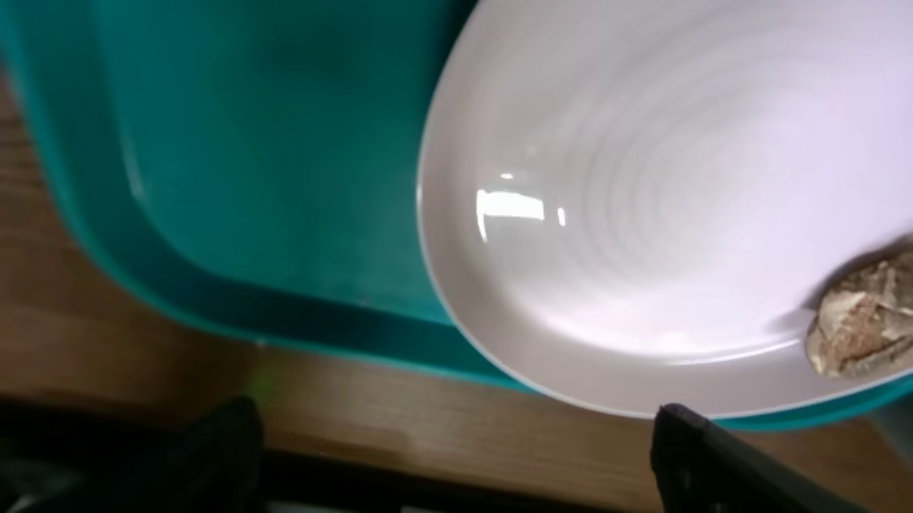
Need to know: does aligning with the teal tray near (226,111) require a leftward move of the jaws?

yep

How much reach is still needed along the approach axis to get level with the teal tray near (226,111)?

around 71 mm

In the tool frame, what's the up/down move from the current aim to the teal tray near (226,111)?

up: 51 mm

